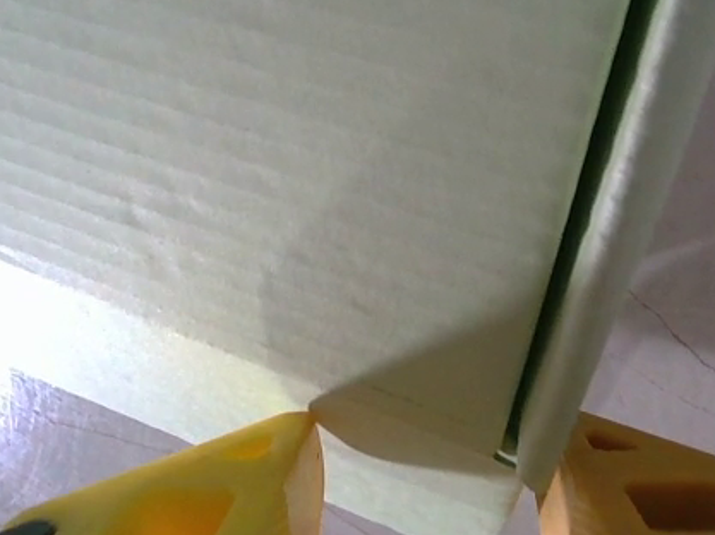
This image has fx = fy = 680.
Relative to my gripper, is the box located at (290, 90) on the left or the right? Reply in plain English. Hmm, left.
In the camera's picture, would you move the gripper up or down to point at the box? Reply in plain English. Move up in the image.
